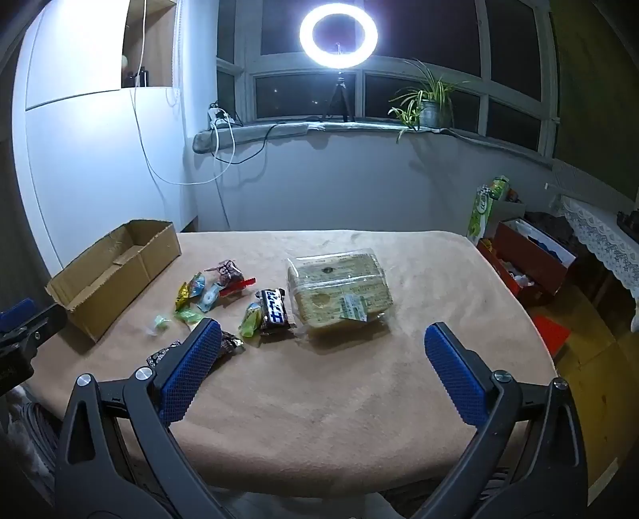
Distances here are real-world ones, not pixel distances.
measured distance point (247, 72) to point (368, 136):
1060 millimeters
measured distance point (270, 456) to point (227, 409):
62 millimeters
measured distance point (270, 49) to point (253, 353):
1635 millimeters
